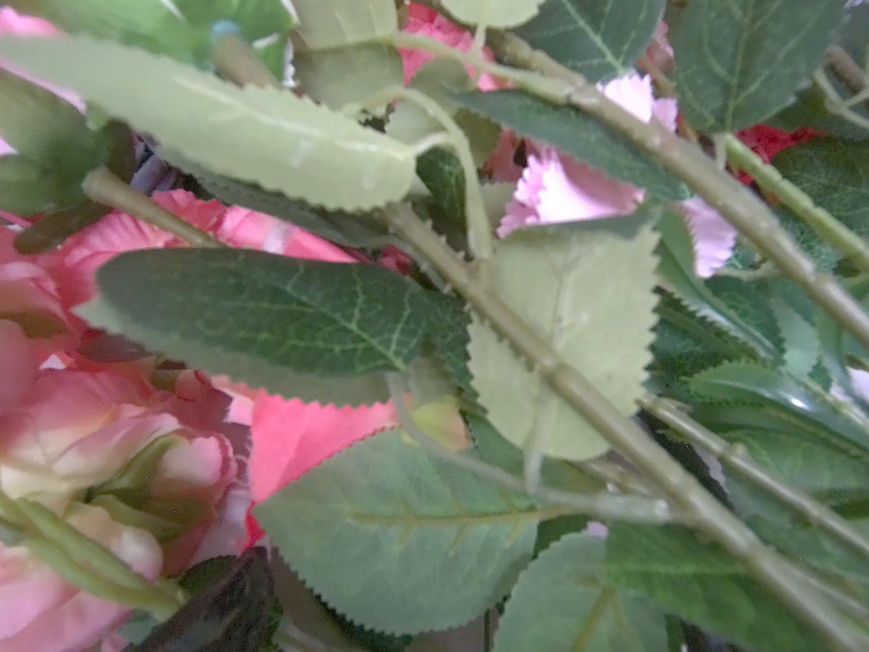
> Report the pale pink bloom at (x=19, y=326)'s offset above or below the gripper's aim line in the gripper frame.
Up by 1.8 inches
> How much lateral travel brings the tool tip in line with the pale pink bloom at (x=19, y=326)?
Left by 4.2 inches
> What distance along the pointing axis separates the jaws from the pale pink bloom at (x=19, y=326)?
1.0 inches
